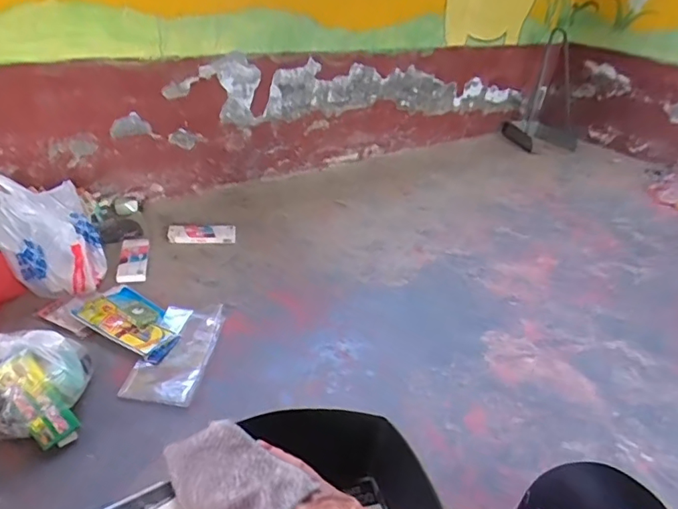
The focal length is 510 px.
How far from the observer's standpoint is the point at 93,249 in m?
1.389

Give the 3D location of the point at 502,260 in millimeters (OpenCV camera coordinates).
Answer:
(552, 19, 1742)

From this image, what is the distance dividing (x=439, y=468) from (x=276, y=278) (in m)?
0.780

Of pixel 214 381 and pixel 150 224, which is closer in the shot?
pixel 214 381

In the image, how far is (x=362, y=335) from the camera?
1346 mm

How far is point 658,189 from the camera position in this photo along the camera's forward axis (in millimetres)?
2504

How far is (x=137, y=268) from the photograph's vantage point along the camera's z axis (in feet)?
4.730

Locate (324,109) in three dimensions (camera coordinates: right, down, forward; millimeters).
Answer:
(-66, -663, 2322)

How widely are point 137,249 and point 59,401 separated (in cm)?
68.3

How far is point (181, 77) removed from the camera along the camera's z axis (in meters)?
1.783

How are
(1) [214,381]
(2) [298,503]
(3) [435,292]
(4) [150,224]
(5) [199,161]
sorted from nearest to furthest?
(2) [298,503] < (1) [214,381] < (3) [435,292] < (4) [150,224] < (5) [199,161]

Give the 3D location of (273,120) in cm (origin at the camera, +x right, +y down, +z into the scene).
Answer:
(-28.1, -56.8, 215.0)

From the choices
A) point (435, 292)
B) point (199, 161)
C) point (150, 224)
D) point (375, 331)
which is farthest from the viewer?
point (199, 161)

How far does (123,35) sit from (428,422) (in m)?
1.486

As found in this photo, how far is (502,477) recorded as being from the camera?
3.307ft

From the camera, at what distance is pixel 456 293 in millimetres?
1556

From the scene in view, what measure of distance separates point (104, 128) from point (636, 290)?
1850 mm

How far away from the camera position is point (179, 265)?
1.522m

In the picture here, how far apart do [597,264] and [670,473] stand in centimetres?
88.1

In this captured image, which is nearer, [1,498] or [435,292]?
[1,498]

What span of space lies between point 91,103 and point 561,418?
1630 mm

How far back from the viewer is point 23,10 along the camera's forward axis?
1440 mm

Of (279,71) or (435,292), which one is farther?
(279,71)
